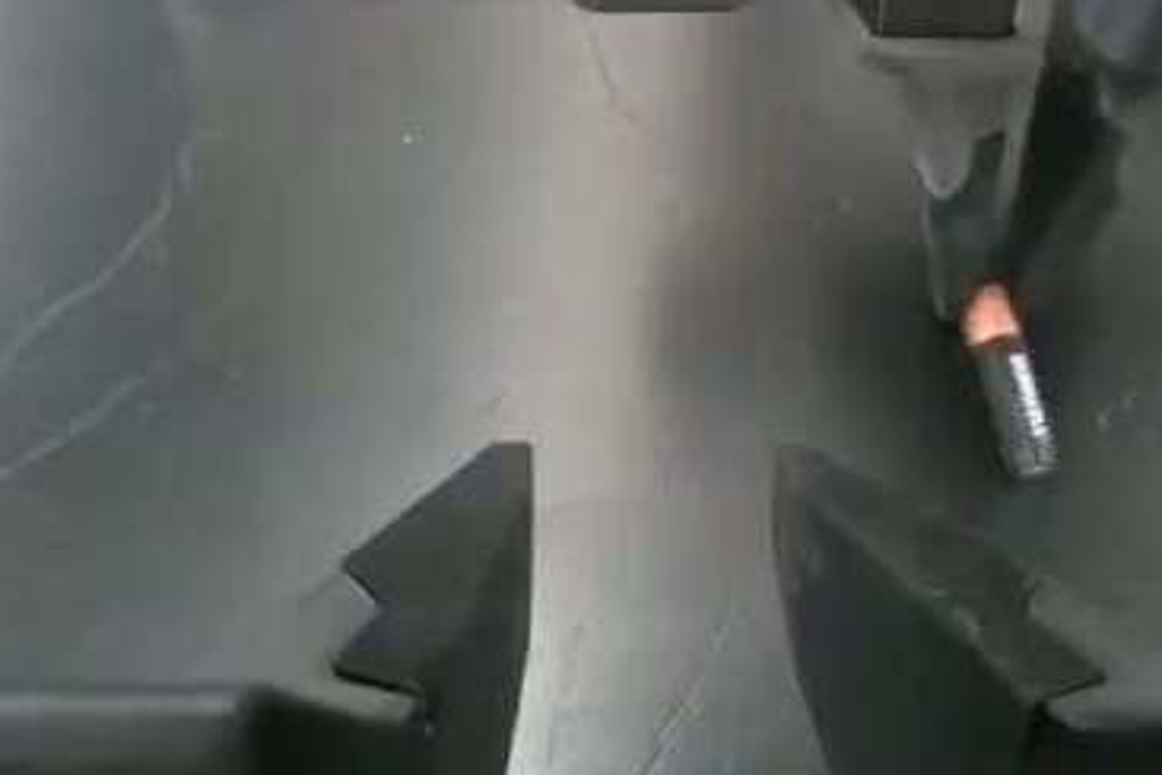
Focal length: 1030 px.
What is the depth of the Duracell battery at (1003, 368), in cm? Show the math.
Physical size ≈ 4.2 cm
Endpoints: (978, 289), (1037, 474)
Size in pixels = √((1037 - 978)² + (474 - 289)²) = 194 px
Distance = focal length · physical size / size in pixels = 1030 · 4.2 / 194 = 22.3 cm
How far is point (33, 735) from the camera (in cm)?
3.4
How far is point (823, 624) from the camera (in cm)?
9.1
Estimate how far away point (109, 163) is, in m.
0.32
